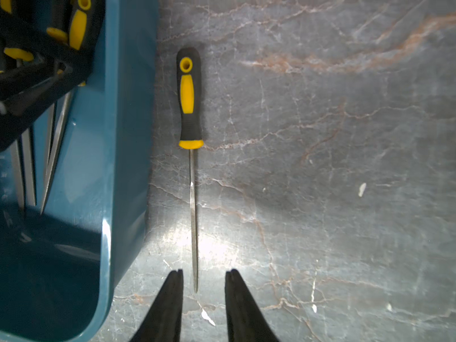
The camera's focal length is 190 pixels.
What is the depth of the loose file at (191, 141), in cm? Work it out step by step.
Actual size ≈ 17.4 cm
Opposite edges: (188, 47), (196, 292)
Size in the image = sqrt((196 - 188)^2 + (292 - 47)^2) = 245 px
Depth = focal length * actual size / size in the image = 190 * 17.4 / 245 = 13.5 cm
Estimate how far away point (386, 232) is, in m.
0.128
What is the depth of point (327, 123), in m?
0.126
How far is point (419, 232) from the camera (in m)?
0.125
